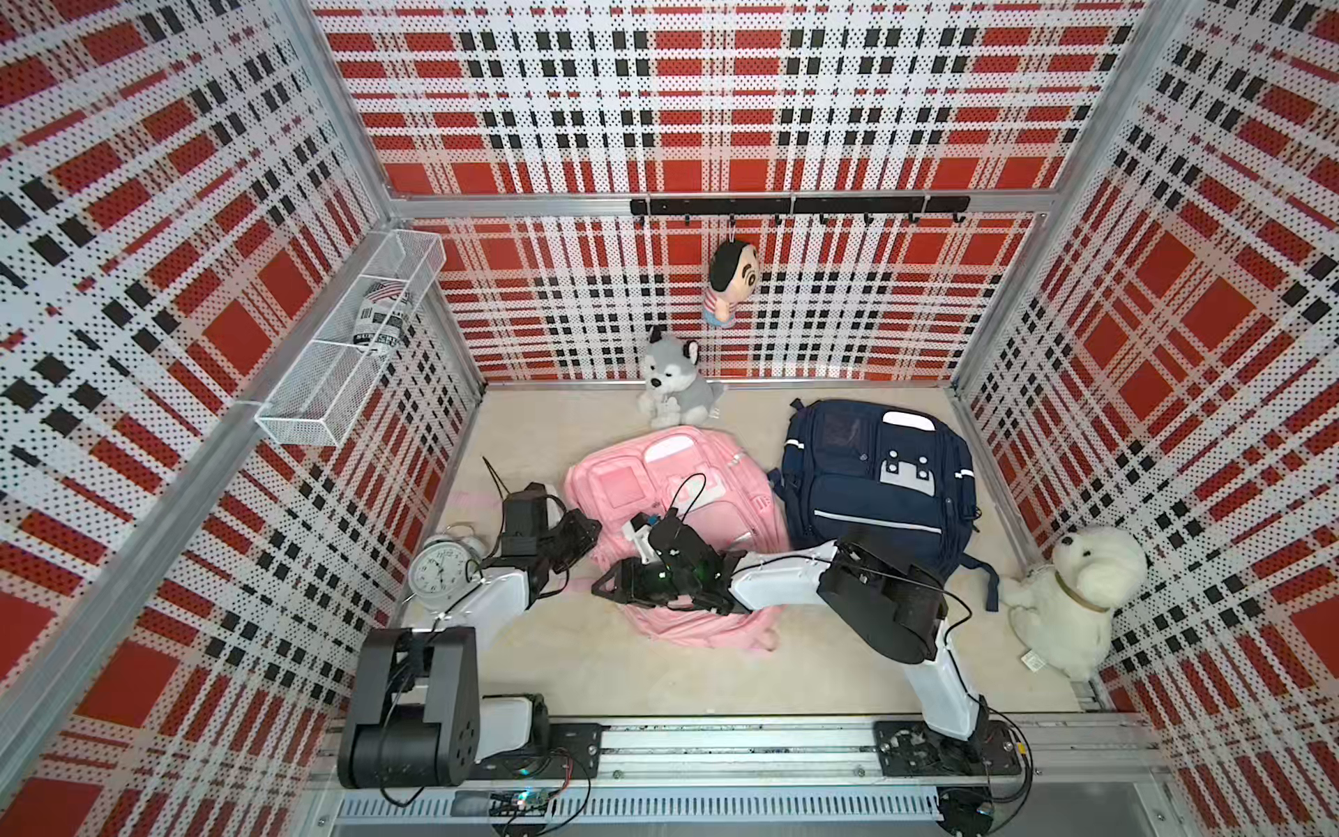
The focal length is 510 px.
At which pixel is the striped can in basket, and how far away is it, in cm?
(381, 320), 74.6 cm
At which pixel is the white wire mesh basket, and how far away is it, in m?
(319, 402), 0.695 m
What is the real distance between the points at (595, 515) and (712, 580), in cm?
30.0
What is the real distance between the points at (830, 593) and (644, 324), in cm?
82.0
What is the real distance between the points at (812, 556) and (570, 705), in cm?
48.9
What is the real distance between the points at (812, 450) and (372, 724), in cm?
83.0
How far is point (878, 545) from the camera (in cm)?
55.5
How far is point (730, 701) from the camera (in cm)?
79.9
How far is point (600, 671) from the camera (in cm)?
83.5
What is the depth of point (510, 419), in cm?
117.8
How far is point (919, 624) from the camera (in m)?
0.505
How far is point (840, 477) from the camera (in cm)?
101.3
